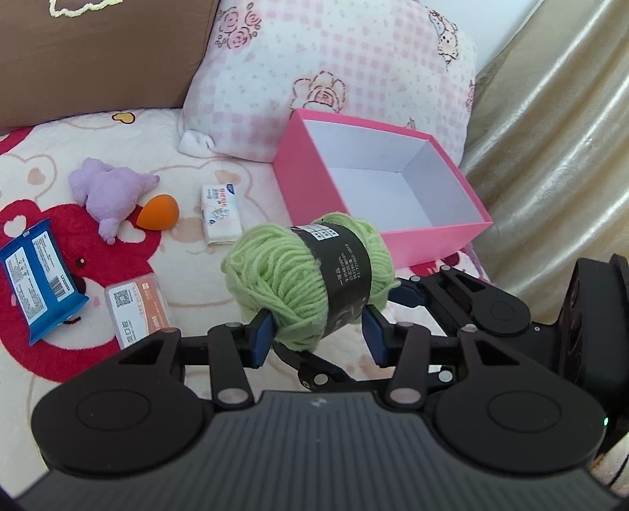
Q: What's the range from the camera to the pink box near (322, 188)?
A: around 31.8 centimetres
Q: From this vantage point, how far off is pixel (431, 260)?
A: around 45.6 centimetres
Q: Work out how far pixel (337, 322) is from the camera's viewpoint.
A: around 16.0 centimetres
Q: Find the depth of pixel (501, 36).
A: around 61.4 centimetres
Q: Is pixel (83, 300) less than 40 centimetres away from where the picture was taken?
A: yes
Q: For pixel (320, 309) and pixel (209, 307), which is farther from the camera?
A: pixel (209, 307)
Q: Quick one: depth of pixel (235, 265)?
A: around 14.7 centimetres
